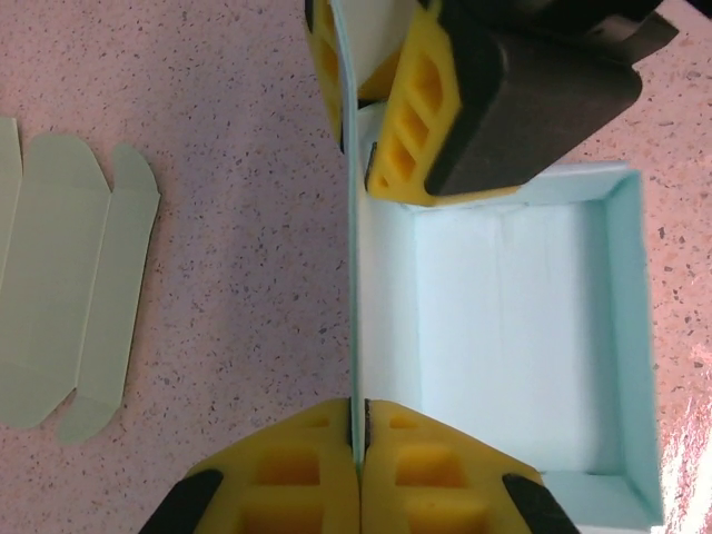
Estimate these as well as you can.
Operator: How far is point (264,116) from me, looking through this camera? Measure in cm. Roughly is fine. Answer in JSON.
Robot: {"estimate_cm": 28}
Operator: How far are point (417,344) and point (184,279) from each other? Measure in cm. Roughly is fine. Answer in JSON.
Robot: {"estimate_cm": 16}
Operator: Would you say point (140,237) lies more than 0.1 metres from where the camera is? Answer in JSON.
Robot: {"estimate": true}
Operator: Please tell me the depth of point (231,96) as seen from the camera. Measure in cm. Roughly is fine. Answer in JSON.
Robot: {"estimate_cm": 29}
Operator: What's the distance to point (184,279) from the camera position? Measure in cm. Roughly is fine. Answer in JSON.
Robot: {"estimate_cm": 29}
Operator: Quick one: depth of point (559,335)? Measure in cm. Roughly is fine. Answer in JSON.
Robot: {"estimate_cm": 22}
